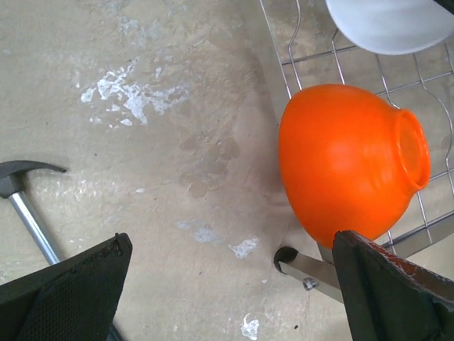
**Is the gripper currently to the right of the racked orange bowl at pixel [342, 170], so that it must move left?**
No.

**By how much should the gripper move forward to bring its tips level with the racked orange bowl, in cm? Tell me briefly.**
4.4 centimetres forward.

